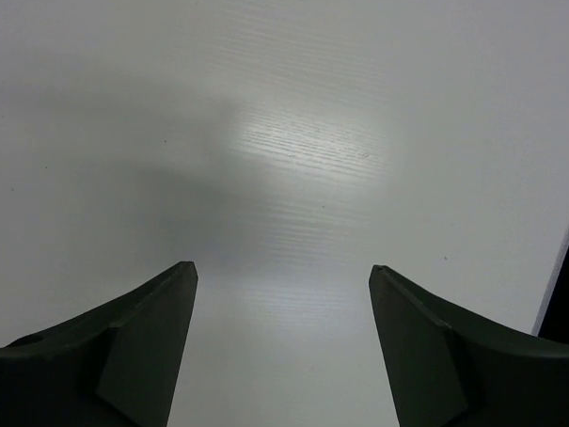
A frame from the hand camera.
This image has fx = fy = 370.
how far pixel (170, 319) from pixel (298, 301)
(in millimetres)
I get 207 millimetres.

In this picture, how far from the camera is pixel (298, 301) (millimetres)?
That's 312 millimetres.

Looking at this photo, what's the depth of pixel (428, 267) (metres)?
About 0.327 metres from the camera.

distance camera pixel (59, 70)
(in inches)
Depth: 9.7 inches.

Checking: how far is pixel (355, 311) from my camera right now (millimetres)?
Depth: 324 millimetres.

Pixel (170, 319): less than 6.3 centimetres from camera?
no

